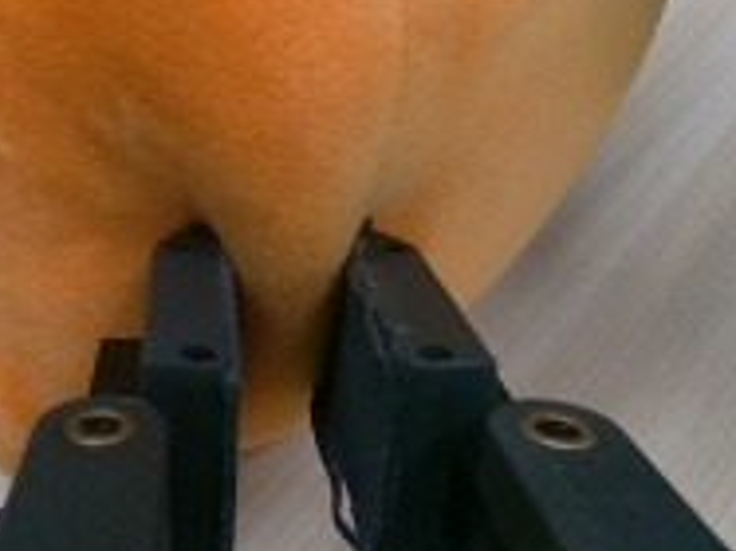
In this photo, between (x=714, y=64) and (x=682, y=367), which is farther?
(x=714, y=64)

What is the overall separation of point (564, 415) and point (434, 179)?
0.152 ft

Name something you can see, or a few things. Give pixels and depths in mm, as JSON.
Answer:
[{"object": "orange cloth", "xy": [198, 21], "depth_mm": 92}]

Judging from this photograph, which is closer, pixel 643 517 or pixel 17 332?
pixel 643 517

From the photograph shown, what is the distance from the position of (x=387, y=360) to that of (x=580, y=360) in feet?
0.329

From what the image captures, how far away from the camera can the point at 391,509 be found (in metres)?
0.080

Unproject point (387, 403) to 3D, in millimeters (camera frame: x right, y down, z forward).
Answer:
(1, 12, 80)

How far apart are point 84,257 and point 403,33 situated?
4.8 centimetres

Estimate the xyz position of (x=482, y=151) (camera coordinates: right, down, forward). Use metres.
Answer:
(0.015, -0.017, 0.122)

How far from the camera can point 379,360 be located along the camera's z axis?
81mm

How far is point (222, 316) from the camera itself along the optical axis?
0.264 ft

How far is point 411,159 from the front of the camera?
0.108 metres

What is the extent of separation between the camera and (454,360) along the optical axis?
0.078 metres

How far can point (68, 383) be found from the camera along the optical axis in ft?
0.326

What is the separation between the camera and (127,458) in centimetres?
6.4

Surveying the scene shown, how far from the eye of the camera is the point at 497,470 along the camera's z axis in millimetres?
72

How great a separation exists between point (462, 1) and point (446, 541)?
0.226 ft

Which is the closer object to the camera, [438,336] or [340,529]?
[438,336]
